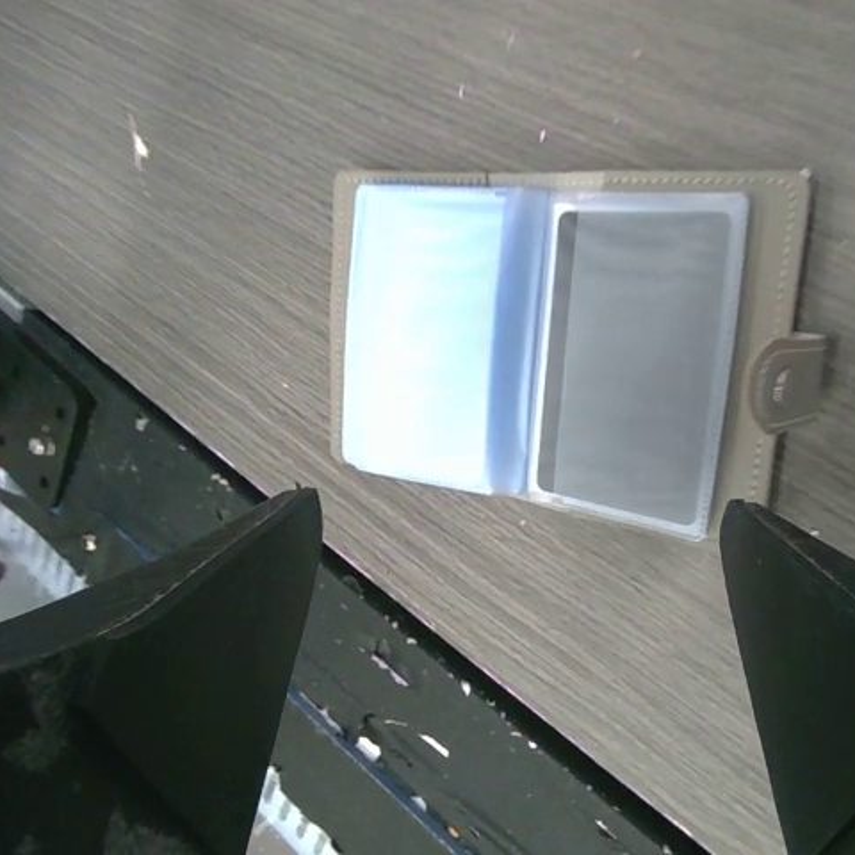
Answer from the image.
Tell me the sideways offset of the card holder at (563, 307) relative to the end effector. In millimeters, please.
13 mm right

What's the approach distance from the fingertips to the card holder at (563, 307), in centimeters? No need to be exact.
About 9 cm

